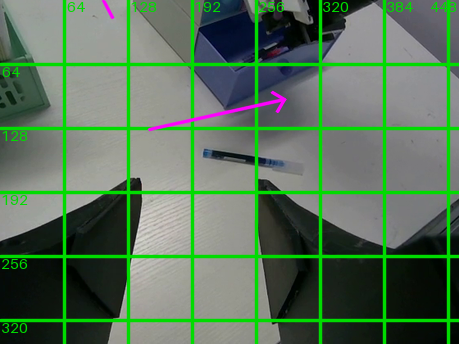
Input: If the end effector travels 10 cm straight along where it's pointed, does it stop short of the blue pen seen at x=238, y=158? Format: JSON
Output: {"estimate": true}
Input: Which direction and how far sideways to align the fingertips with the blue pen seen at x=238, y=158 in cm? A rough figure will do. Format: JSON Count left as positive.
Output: {"left_cm": -4}
